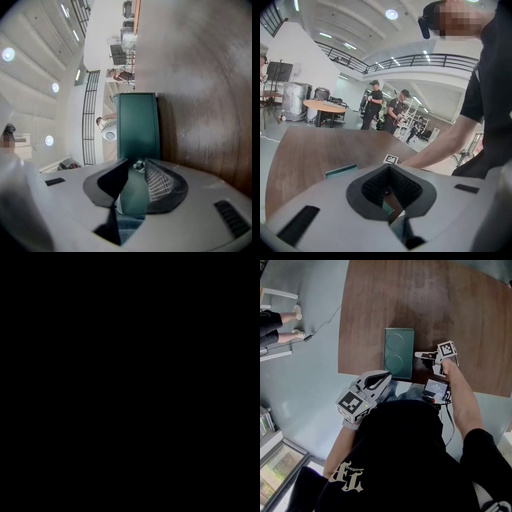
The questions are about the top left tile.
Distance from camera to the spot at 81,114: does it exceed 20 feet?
no

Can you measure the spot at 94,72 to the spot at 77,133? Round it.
about 14 feet

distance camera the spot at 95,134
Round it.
about 14 feet

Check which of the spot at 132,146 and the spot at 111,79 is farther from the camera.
the spot at 111,79

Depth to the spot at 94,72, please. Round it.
about 14 feet

